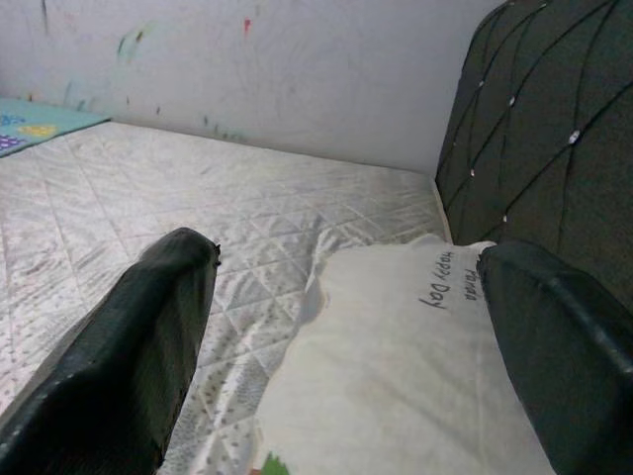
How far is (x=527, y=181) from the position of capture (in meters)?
0.614

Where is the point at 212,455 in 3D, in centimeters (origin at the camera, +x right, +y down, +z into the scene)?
(-12.5, 25.8, 46.8)

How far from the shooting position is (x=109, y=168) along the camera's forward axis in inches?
43.62

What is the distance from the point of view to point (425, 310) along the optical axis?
0.469m

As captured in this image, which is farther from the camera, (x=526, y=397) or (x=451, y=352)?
(x=451, y=352)

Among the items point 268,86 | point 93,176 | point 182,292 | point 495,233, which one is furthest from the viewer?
point 268,86

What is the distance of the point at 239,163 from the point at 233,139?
22.5 cm

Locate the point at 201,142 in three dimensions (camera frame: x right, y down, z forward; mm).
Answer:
(-404, -315, 1380)

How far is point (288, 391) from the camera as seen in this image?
41.3 cm

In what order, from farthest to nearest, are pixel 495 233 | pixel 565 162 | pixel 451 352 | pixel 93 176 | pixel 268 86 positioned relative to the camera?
pixel 268 86 → pixel 93 176 → pixel 495 233 → pixel 565 162 → pixel 451 352

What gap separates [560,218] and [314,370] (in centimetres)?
35.7

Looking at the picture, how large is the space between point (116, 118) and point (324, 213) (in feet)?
3.144

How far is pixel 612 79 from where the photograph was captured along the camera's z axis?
45.4 cm

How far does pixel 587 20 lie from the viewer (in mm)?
555

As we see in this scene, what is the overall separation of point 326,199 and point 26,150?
2.862ft

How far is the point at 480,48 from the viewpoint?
1.036m

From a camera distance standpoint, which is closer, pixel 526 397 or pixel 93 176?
pixel 526 397

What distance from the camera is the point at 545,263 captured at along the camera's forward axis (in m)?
0.081

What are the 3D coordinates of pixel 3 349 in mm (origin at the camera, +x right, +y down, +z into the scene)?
(-432, 158, 550)

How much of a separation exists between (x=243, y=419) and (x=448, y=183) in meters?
0.849

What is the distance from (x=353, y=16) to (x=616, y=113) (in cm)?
95.8

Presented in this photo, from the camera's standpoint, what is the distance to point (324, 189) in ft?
3.790

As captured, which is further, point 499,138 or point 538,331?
point 499,138
